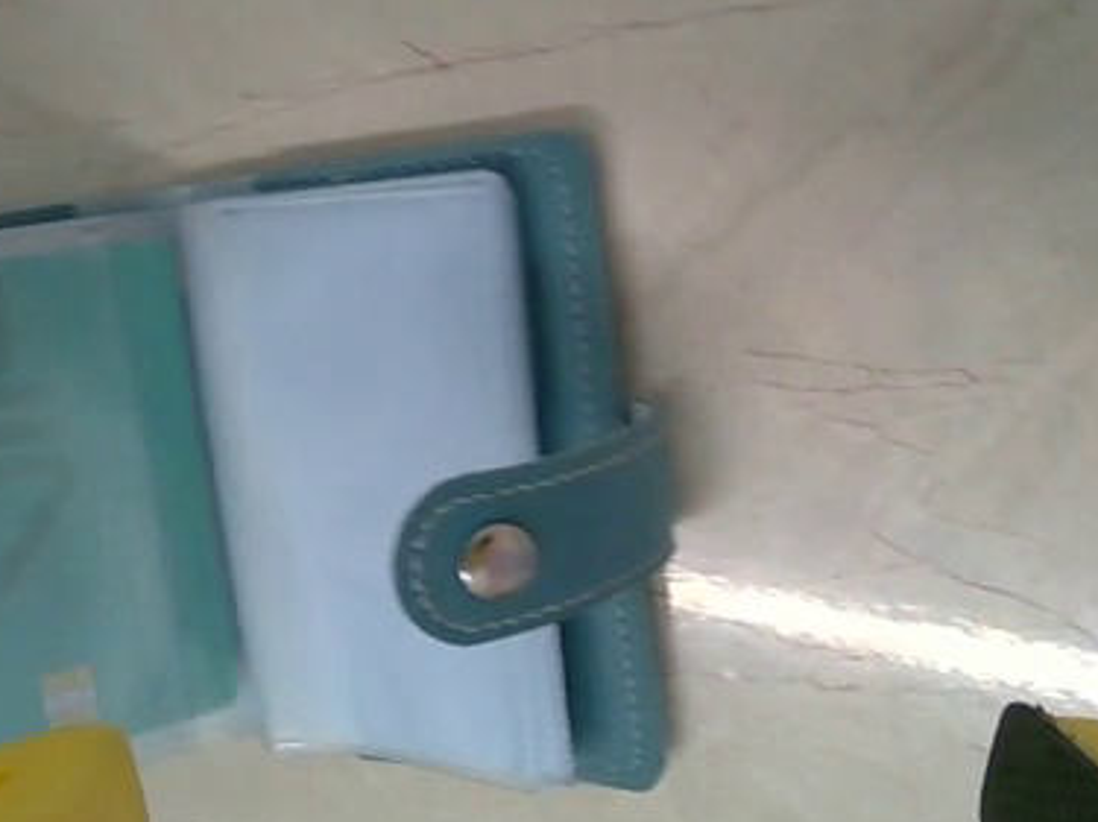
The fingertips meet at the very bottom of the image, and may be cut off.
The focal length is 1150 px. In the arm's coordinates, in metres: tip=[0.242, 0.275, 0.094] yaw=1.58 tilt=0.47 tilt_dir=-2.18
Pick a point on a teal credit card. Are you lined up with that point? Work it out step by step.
Teal credit card: at (48, 592)
Where the gripper would land: (787, 485)
Gap right in the image ≈ -0.113 m
Gap up in the image ≈ -0.021 m
Image right, in the arm's axes = (cos(yaw), sin(yaw)) = (cos(1.58), sin(1.58)) = (-0.009, 1.000)
Image up, in the arm's axes = (-sin(yaw), cos(yaw)) = (-1.000, -0.009)
Move = gap right * image right + gap up * image up = -0.113 * (-0.009, 1.000) + (-0.021) * (-1.000, -0.009) = (0.022, -0.113) m
New position = tip + move = (0.242, 0.275) + (0.022, -0.113) = (0.264, 0.162) m
Length of the move = sqrt(0.022^2 + (-0.113)^2) = 0.115 m
Lined up (within 0.02 m)? 0.115 >= 0.02, so no
